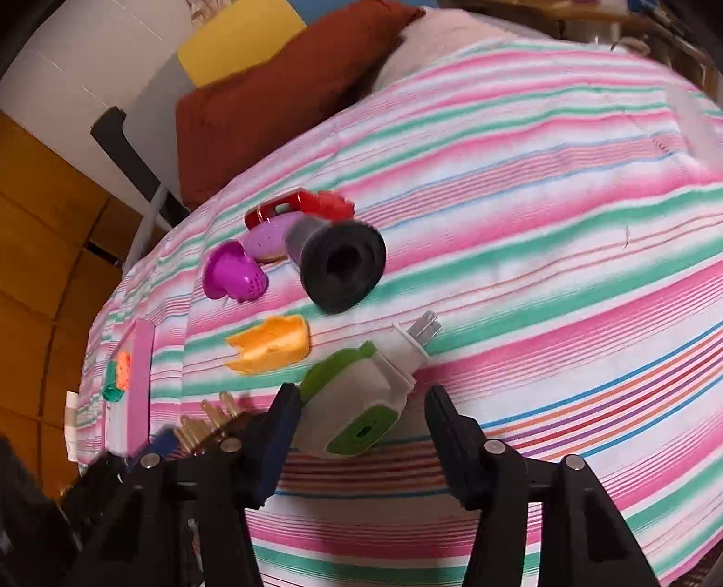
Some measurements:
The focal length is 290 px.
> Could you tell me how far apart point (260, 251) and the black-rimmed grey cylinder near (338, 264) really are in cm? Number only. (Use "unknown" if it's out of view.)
9.3
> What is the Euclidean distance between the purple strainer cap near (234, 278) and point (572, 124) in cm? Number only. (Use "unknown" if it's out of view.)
33.3
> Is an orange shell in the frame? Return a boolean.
True
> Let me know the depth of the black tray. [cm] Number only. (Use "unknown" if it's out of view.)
unknown
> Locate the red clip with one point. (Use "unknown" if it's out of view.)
(296, 206)
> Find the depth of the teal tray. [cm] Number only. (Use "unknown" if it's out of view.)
unknown
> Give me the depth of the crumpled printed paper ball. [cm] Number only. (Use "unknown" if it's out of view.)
unknown
